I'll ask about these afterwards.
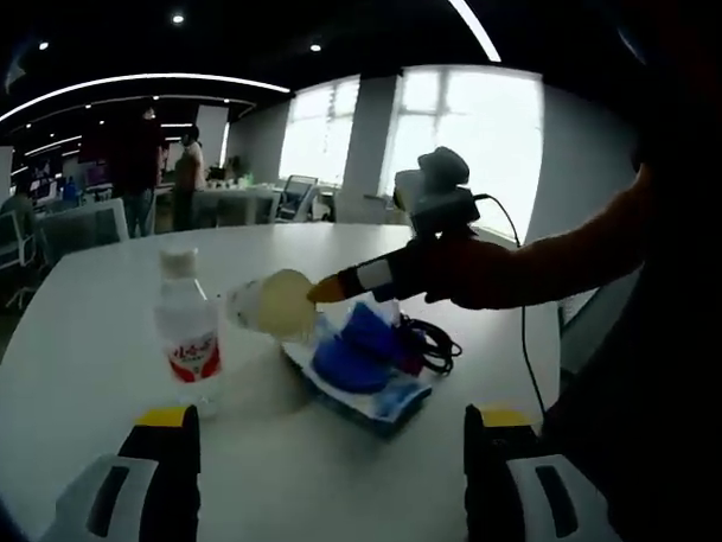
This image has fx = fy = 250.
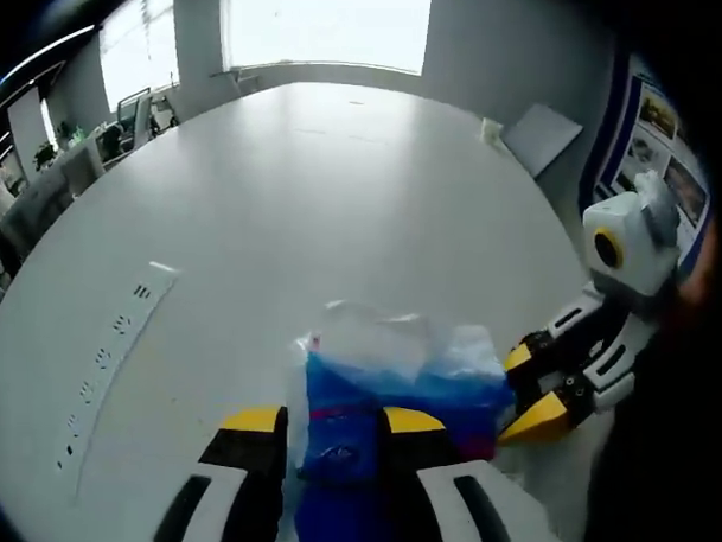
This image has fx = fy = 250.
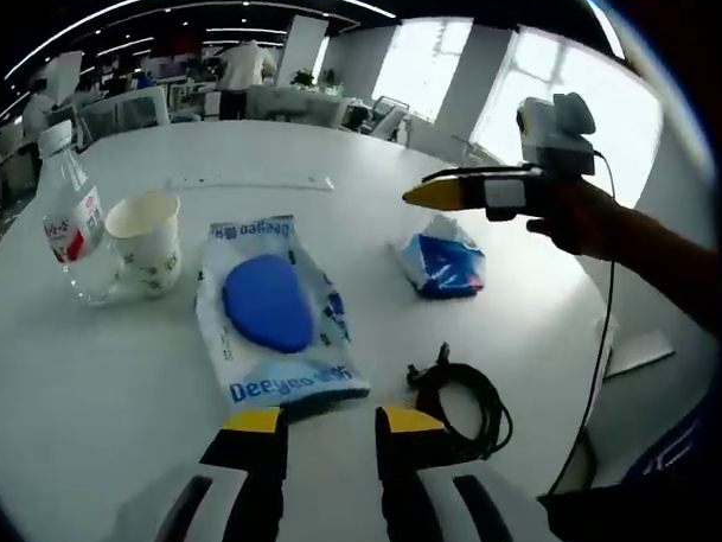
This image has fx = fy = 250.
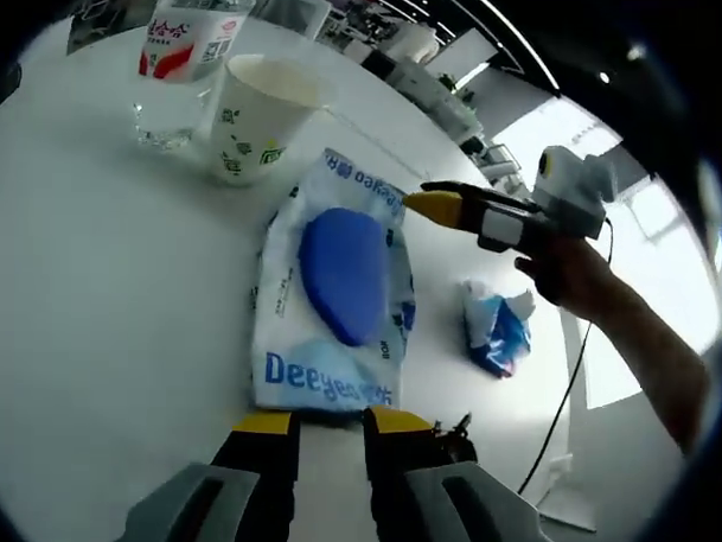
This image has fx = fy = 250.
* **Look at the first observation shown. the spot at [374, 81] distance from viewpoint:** 108 inches
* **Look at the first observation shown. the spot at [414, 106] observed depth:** 101 inches
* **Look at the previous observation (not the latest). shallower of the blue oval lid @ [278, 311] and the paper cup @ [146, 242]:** the paper cup
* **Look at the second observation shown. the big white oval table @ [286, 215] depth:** 11 inches
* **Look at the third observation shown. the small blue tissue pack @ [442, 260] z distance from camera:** 12 inches
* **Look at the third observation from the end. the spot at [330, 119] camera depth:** 22 inches
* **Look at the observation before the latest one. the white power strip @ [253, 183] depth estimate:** 15 inches
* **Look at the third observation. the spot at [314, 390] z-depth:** 6 inches
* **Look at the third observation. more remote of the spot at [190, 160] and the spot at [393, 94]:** the spot at [393, 94]
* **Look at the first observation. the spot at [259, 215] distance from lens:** 45 inches
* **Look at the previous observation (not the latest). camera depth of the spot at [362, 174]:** 19 inches
